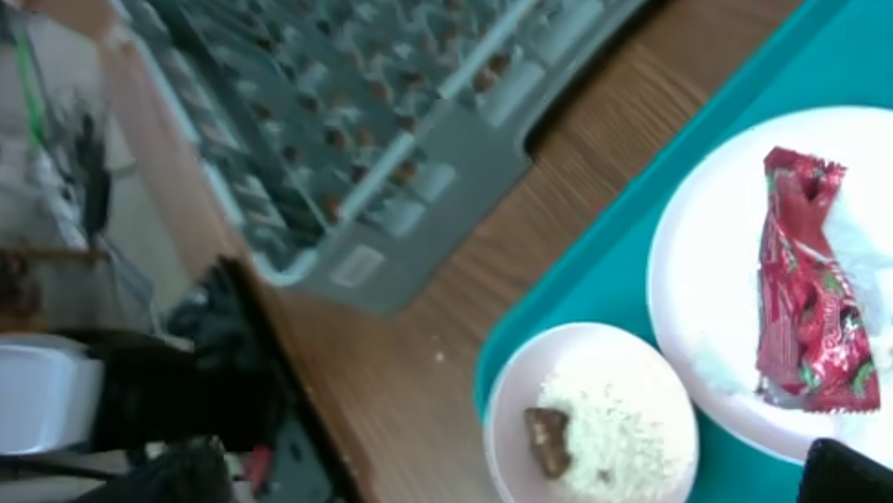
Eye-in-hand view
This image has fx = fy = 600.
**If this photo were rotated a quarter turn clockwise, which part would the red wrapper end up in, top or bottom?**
bottom

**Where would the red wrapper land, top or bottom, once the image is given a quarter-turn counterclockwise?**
top

